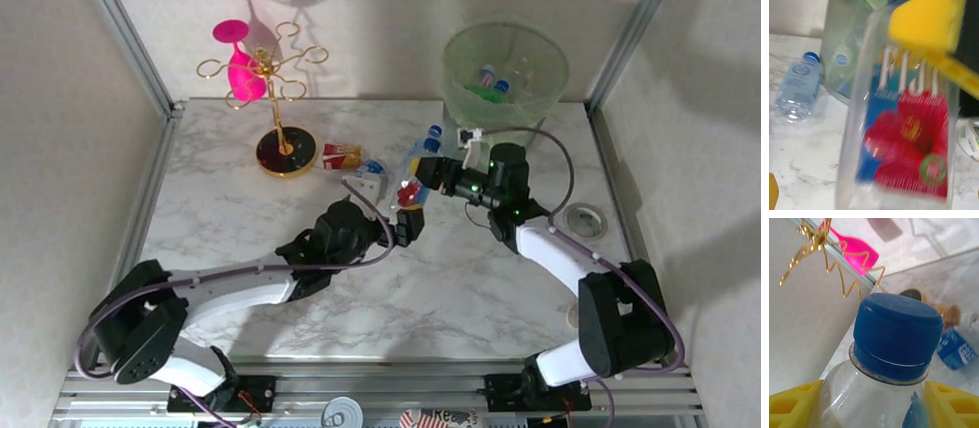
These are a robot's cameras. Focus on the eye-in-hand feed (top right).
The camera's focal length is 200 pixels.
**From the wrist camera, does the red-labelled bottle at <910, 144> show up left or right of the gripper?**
Right, I think.

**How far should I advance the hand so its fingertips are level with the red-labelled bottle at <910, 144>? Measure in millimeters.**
Looks like 8 millimeters.

